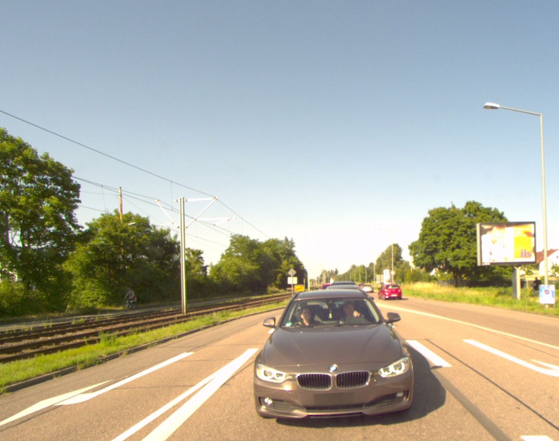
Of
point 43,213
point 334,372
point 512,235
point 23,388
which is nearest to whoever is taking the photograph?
point 334,372

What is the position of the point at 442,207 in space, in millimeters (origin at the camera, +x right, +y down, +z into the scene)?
(29622, -2417, 63389)

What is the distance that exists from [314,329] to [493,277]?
236ft

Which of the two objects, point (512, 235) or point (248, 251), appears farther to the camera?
point (248, 251)

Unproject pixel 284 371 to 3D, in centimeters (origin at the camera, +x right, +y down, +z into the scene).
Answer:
(6, 155, 361)

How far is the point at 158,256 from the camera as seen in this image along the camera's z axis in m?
41.2

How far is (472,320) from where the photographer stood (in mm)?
14058

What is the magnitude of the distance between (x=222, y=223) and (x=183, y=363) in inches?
621

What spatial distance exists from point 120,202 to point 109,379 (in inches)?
1308

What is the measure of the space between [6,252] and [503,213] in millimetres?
60335

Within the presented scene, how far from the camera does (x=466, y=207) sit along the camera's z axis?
56288 millimetres

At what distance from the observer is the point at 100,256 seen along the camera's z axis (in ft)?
109

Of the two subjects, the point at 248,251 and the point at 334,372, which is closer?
the point at 334,372

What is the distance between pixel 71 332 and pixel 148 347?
24.4 ft

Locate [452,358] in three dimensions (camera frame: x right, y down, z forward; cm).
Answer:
(371, 290, 696)

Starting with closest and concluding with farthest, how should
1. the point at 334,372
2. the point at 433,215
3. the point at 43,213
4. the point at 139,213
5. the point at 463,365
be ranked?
the point at 334,372 → the point at 463,365 → the point at 43,213 → the point at 139,213 → the point at 433,215

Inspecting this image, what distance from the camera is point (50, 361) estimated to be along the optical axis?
9.48 meters

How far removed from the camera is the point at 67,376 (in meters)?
7.77

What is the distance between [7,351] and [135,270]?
86.1 feet

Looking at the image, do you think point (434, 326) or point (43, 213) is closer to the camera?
point (434, 326)

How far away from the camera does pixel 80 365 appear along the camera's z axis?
829 cm

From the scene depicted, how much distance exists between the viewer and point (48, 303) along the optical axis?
27.6m

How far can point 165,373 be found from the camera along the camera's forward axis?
7530 millimetres
